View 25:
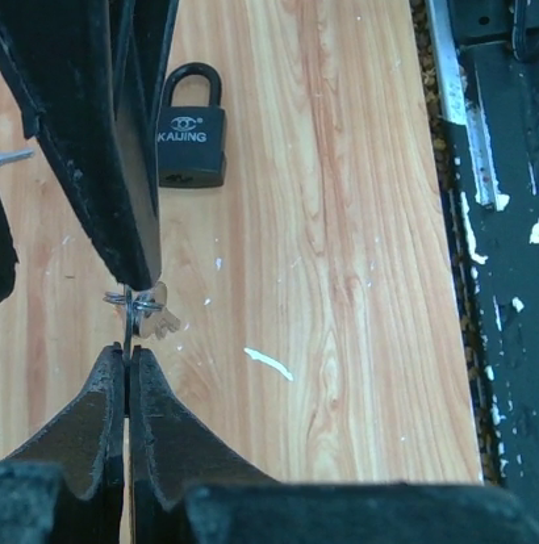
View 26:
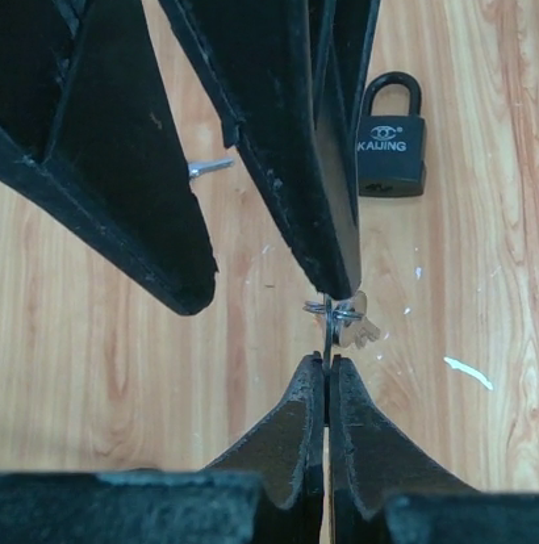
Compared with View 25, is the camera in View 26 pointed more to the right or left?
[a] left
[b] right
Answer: [a] left
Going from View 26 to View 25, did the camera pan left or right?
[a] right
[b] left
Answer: [a] right
